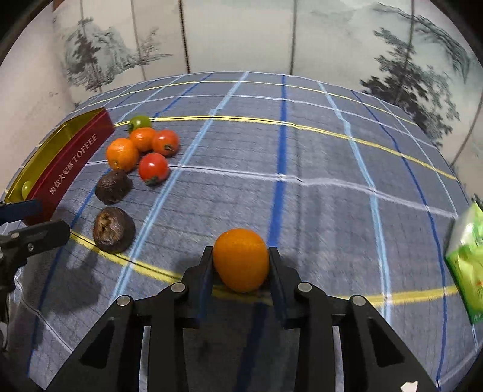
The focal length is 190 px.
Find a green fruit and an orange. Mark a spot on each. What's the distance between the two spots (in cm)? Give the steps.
Green fruit: at (138, 121), depth ≈ 20.8 cm
Orange: at (240, 252), depth ≈ 9.7 cm
Gap across the image ≈ 19.7 cm
Depth gap = 20.8 − 9.7 = 11.1 cm
Total distance = √(gap across the image² + depth gap²) = √(19.7² + 11.1²) = 22.6 cm
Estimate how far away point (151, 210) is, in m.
0.155
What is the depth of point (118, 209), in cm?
13.3
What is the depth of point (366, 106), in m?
0.323
